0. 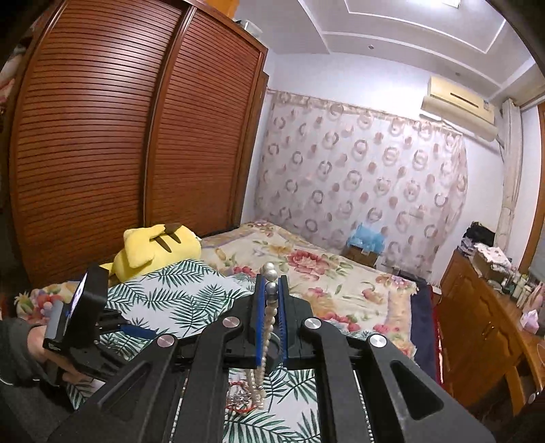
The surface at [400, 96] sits 1.52m from the camera.
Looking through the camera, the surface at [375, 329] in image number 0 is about 0.80m away.
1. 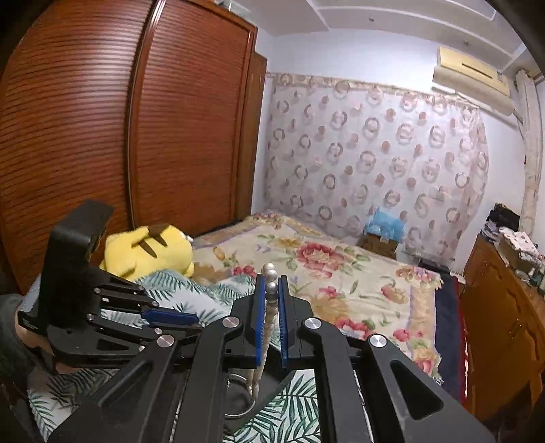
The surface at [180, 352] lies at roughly 0.06m from the camera.
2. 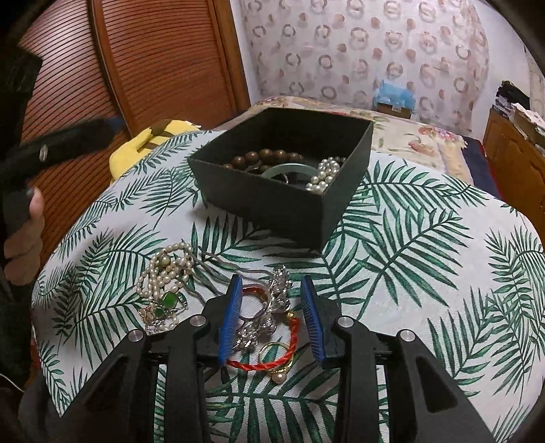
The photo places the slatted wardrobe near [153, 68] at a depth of 0.62m.
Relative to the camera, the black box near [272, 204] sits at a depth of 0.14m.
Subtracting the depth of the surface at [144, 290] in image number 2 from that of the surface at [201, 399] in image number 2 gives -0.11m.
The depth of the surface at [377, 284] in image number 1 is 0.96m.
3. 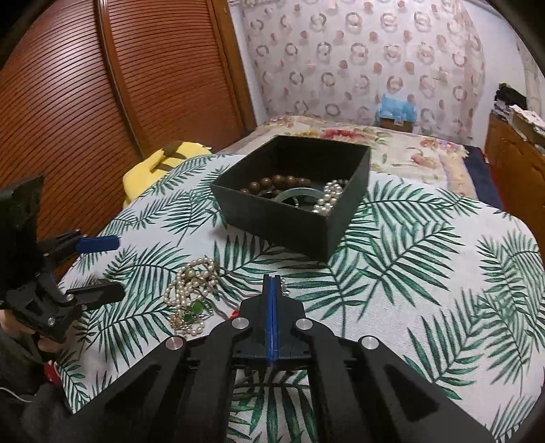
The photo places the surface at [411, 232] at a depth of 0.18m.
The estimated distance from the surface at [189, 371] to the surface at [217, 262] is 0.14m.
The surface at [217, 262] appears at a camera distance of 0.20m.
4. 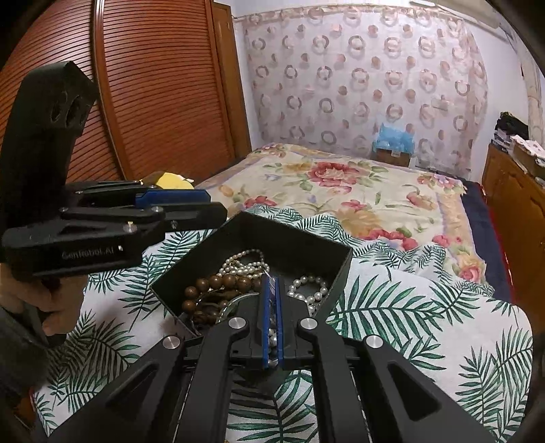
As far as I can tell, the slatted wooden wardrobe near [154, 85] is 0.68m from the camera.
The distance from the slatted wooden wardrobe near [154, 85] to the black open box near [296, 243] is 1.00m.
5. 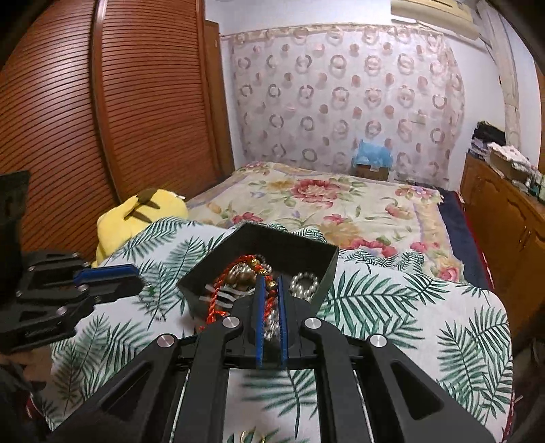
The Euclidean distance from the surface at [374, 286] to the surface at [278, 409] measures 0.18m.
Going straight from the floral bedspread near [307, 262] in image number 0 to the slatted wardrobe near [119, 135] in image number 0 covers 1.26m.
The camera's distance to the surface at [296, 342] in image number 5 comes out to 0.07m.
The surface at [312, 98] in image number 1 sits 1.78m from the camera.
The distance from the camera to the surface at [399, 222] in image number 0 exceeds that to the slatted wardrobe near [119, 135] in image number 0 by 1.17m.
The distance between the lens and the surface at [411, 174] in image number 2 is 0.19m.
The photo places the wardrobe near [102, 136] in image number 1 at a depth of 0.58m.
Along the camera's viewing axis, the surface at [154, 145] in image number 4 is 0.80m out.
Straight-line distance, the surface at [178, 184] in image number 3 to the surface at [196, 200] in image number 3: 0.09m.
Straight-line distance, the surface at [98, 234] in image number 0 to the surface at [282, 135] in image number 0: 2.07m.
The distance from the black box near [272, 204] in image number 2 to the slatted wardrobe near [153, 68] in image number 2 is 1.01m.
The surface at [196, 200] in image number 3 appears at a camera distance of 0.30m.
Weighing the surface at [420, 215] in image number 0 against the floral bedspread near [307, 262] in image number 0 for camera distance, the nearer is the floral bedspread near [307, 262] in image number 0.
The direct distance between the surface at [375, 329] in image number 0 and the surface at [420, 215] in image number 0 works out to 1.46m.
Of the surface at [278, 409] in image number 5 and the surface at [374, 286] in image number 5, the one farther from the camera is the surface at [374, 286] in image number 5.
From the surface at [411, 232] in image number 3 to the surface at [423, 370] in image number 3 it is 0.13m.
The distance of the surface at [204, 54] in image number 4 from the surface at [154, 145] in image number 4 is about 0.62m.
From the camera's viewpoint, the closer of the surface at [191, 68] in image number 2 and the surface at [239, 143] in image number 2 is the surface at [239, 143] in image number 2.
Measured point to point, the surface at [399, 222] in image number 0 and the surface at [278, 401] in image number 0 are 2.07m apart.
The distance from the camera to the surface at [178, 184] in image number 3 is 0.36m.
